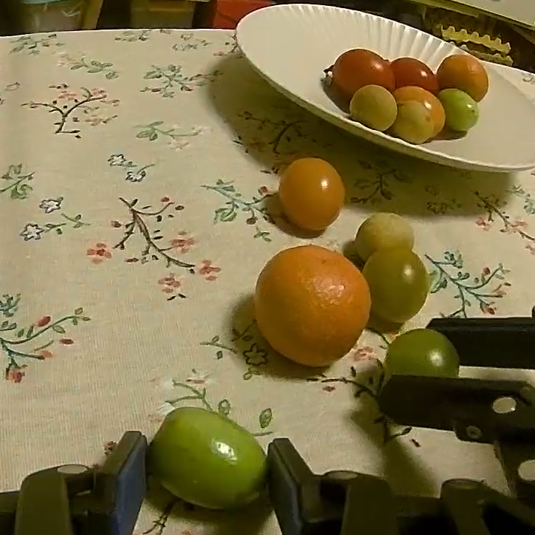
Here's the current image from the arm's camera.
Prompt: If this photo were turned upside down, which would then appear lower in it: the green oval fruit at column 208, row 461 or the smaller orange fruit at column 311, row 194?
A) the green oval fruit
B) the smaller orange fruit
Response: B

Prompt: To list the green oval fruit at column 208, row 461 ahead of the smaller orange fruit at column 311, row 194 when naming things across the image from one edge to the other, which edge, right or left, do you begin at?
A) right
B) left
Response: B

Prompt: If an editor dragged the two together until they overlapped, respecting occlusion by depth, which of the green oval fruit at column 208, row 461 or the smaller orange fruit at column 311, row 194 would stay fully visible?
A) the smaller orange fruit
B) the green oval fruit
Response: B

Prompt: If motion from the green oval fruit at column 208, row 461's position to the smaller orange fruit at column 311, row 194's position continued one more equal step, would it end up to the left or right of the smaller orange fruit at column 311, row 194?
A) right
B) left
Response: A

